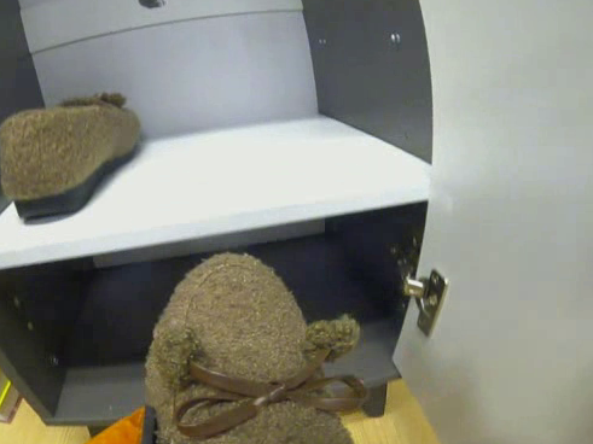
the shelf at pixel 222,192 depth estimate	24.8 cm
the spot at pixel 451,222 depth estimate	24.6 cm
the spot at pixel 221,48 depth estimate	43.0 cm
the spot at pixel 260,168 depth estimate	29.3 cm
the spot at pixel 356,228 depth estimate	43.5 cm
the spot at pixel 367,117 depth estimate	37.7 cm
